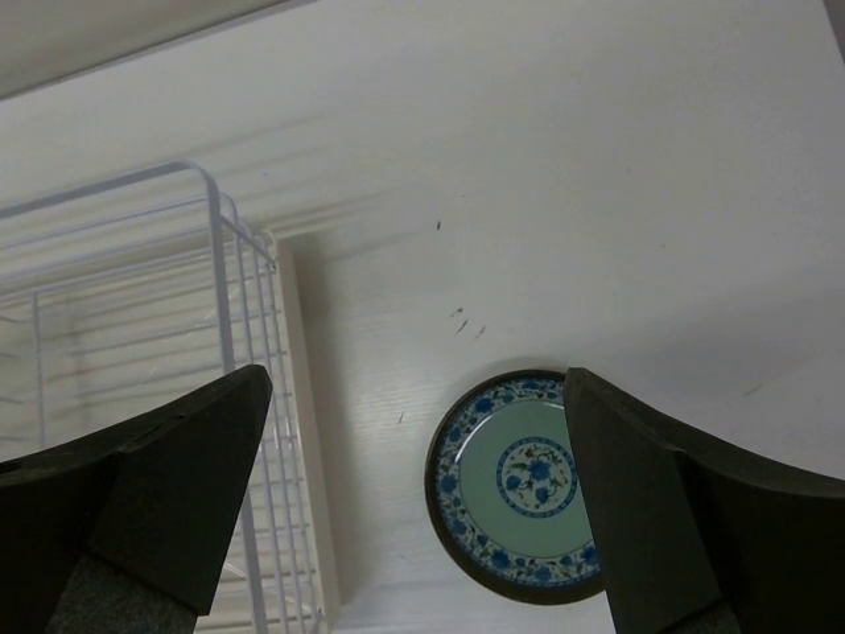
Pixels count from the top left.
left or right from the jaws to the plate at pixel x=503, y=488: Right
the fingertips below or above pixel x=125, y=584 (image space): Above
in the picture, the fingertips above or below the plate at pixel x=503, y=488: Above
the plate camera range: 35.7 centimetres
